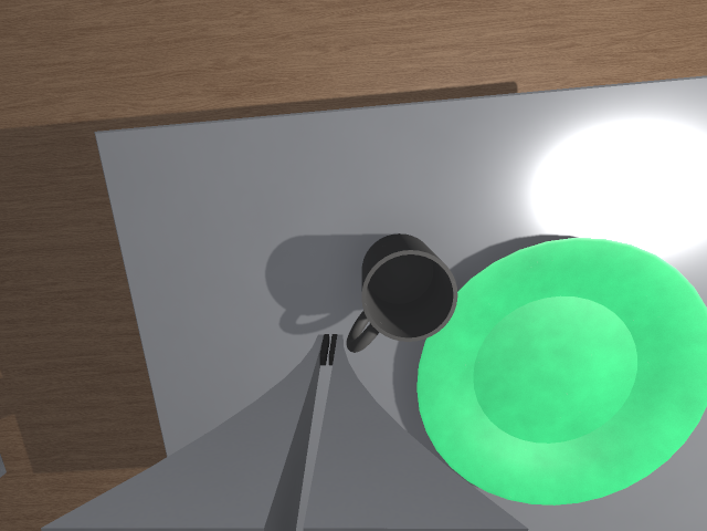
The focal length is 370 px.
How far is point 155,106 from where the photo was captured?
3.529ft

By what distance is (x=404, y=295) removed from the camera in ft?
1.115

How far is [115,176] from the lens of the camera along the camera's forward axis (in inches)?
12.82

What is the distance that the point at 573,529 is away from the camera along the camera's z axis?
0.398 m

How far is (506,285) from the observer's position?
32.6 cm

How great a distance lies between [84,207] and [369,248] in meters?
1.179

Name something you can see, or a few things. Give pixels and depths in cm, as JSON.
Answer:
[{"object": "plate", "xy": [566, 372], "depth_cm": 35.3}, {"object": "mug", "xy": [402, 292], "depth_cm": 33.9}]

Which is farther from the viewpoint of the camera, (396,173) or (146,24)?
(146,24)

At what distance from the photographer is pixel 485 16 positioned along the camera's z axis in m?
1.005

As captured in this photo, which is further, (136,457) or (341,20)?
(136,457)

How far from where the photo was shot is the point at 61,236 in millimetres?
1168

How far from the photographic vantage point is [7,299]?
4.000 feet

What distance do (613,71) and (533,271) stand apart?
1051 millimetres

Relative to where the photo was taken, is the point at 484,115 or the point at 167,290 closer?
the point at 484,115

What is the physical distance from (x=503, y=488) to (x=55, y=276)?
139.2 cm

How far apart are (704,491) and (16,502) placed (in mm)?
2029

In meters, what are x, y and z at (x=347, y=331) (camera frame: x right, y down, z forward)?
(-0.006, 0.062, 0.353)

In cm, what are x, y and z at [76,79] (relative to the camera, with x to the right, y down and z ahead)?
(-78.8, -53.0, 106.4)
